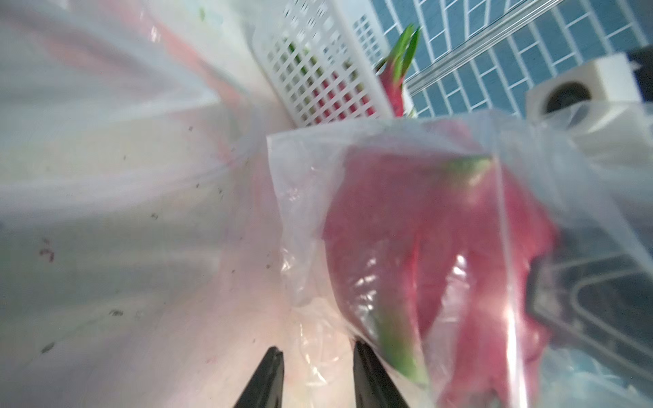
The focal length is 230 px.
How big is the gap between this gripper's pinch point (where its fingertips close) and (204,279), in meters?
0.083

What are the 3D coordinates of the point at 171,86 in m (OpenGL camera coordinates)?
(-0.102, 0.086, -0.158)

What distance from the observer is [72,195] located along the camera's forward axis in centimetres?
10.2

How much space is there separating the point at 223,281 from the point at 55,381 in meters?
0.075

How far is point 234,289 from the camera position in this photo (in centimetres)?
15.2

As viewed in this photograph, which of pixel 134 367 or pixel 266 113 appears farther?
pixel 266 113

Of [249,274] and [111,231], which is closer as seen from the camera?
[111,231]

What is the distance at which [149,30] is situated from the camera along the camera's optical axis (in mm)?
157

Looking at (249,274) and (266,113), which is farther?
(266,113)

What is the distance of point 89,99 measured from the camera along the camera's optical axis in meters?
0.118

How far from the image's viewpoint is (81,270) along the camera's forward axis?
0.320 ft

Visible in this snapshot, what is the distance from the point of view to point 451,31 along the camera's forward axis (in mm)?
529

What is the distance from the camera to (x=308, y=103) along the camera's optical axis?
24.2cm

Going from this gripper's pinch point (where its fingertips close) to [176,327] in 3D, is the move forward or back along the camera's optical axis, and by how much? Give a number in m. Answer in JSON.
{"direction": "forward", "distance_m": 0.024}

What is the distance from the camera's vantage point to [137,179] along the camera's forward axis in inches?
4.90

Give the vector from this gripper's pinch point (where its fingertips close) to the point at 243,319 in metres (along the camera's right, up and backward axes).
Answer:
(-0.050, -0.012, -0.055)

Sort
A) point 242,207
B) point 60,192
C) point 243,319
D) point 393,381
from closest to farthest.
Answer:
point 393,381
point 60,192
point 243,319
point 242,207

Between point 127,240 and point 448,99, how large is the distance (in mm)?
759

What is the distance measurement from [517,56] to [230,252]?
0.766m

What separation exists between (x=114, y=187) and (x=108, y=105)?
1.78 inches

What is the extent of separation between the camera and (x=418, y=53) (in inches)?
22.20

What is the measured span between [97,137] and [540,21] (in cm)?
83.1

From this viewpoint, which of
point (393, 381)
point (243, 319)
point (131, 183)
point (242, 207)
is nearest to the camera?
point (393, 381)

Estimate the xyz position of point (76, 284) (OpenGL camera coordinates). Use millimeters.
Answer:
(-102, -25, -95)

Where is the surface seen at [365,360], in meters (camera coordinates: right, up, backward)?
(0.016, -0.047, -0.080)

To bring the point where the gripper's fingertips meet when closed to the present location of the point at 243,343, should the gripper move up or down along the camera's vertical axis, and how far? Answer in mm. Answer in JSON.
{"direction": "down", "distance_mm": 24}

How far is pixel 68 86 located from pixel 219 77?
0.108m
